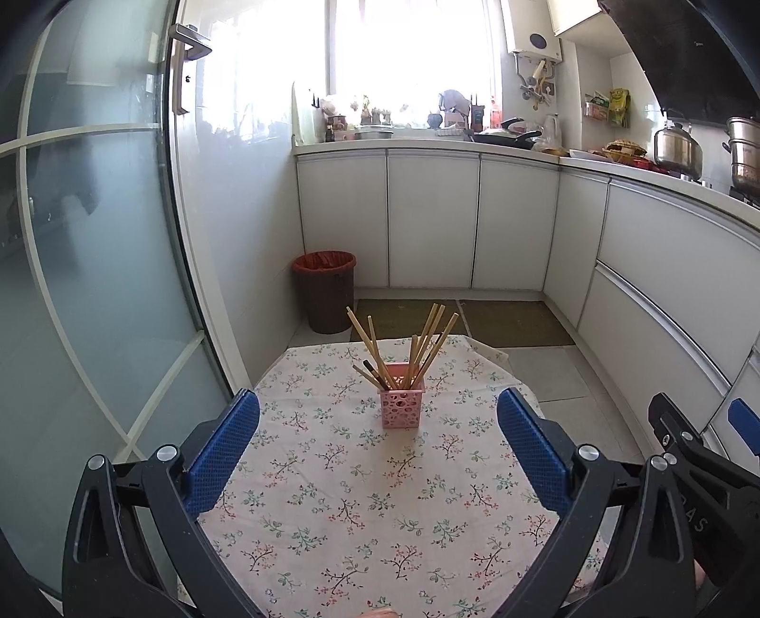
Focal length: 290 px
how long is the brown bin Maybe 14.6 inches.
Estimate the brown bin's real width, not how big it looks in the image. Just about 9.1 inches.
